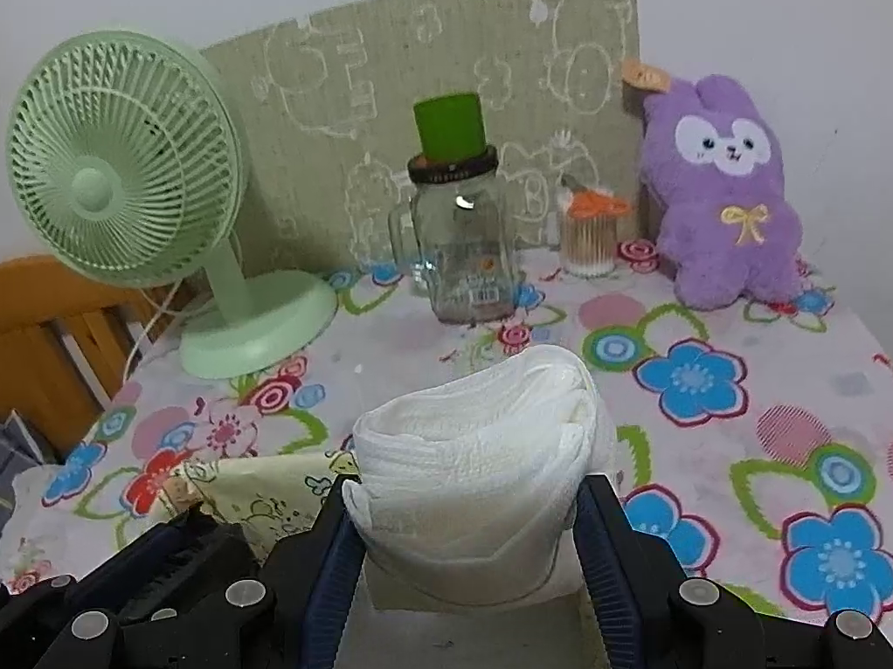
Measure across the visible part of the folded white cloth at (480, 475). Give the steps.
Physical span ≈ 5.5 cm
Opposite edges: (455, 380), (517, 608)
Apparent span = √((517 - 455)² + (608 - 380)²) = 236 px
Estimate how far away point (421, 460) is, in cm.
11.0
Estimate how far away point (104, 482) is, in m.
0.360
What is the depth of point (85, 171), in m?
0.288
